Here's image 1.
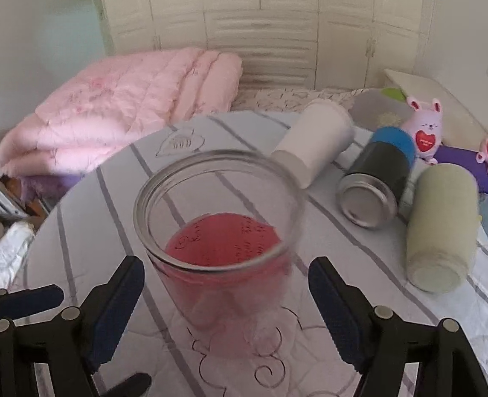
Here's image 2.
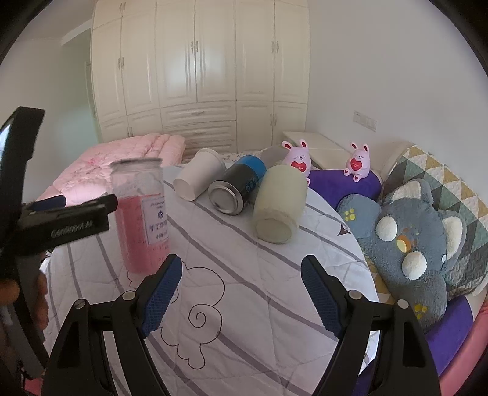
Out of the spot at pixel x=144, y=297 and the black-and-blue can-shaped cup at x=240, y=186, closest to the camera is the spot at pixel x=144, y=297.
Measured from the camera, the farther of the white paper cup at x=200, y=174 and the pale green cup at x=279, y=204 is the white paper cup.
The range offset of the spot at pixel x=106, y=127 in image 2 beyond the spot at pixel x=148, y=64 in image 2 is 29 centimetres.
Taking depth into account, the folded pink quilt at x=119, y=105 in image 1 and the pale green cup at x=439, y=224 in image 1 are 96 centimetres apart.
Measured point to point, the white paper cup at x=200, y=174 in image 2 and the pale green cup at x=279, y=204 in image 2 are 16 centimetres apart.
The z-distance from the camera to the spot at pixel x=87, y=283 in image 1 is 20 centimetres.
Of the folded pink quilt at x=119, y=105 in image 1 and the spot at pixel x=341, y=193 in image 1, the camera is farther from the folded pink quilt at x=119, y=105 in image 1.
